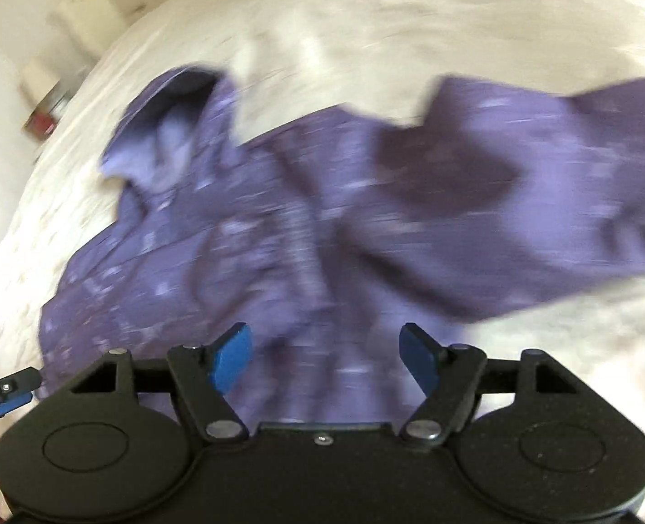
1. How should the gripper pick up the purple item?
pinch an edge gently, lift slowly
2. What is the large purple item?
a hooded jacket
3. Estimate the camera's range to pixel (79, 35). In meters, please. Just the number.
0.928
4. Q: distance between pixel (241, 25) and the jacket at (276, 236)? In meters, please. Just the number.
0.559
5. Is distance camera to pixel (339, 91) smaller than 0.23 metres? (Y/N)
N.
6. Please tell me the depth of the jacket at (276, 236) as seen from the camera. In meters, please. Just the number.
0.256
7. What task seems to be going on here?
A gripper seems to be getting ready to fold or arrange a piece of clothing.
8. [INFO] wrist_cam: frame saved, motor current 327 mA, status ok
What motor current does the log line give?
The log line gives a motor current of 327 mA.
